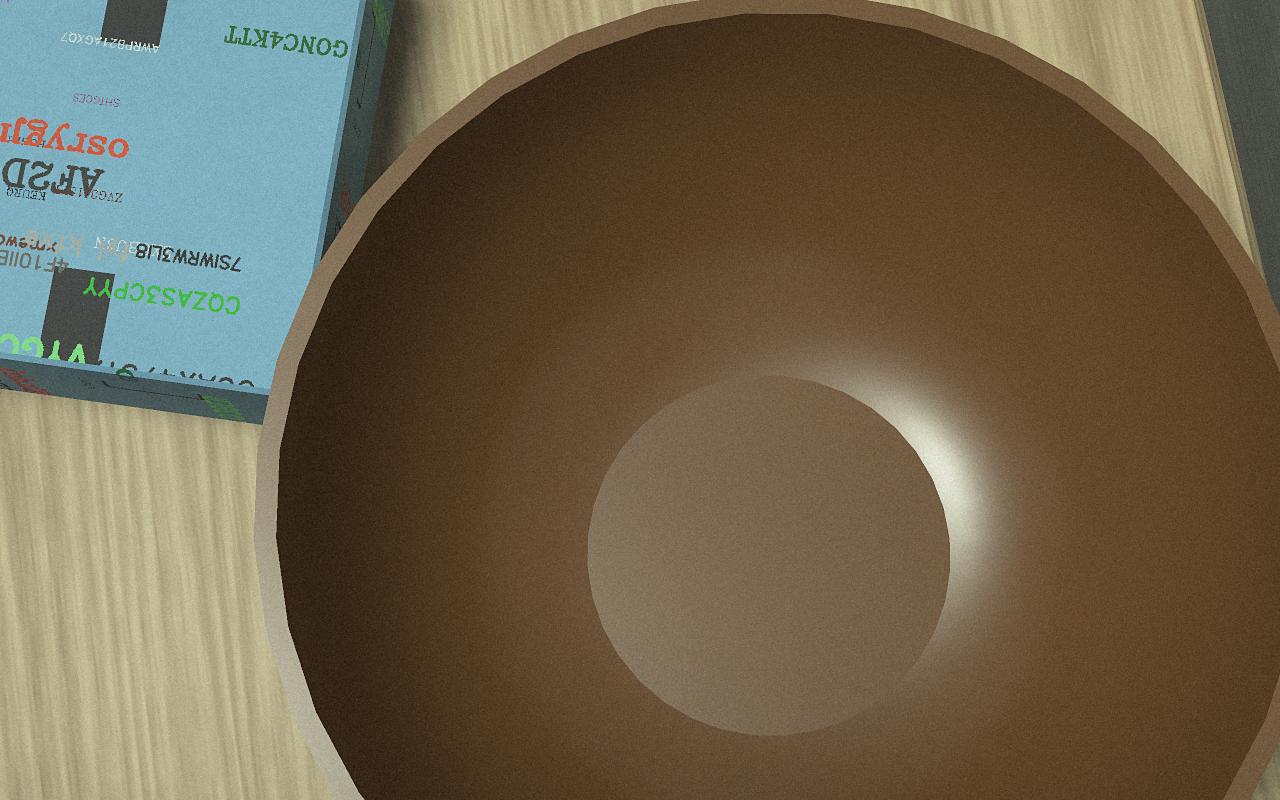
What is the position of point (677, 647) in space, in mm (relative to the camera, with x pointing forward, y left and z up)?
(361, -6, -38)

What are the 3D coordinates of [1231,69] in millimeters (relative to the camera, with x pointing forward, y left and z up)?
(868, -220, 123)

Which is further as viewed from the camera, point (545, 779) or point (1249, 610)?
point (545, 779)

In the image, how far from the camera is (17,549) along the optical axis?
0.368 m

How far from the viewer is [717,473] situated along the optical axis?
36.7 cm

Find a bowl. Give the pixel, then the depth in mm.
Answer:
(779, 436), 368 mm

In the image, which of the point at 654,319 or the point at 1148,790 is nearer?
the point at 1148,790

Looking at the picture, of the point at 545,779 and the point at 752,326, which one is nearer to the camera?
the point at 545,779

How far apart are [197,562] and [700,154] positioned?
102 mm

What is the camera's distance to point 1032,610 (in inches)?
14.09

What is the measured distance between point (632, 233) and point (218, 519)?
0.080 metres

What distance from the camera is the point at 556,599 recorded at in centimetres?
36.1

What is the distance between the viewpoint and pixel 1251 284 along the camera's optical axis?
0.318 m

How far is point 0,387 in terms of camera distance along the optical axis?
372 millimetres

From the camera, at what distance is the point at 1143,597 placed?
1.129 ft

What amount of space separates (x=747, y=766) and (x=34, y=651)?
0.113m

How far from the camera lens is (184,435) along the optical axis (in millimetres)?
372

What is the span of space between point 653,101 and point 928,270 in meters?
0.053
